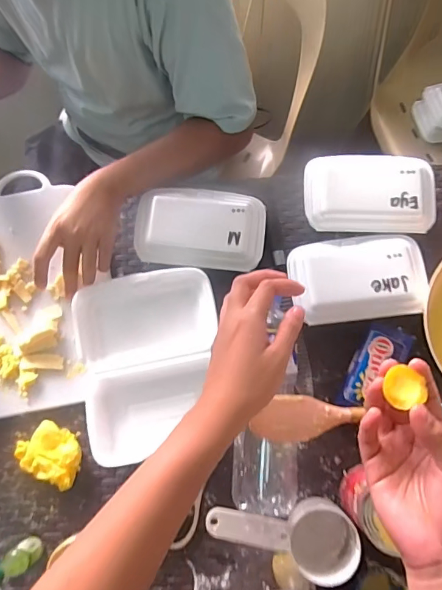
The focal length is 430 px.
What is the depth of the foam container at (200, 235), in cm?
61.6
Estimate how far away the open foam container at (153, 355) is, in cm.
57.3
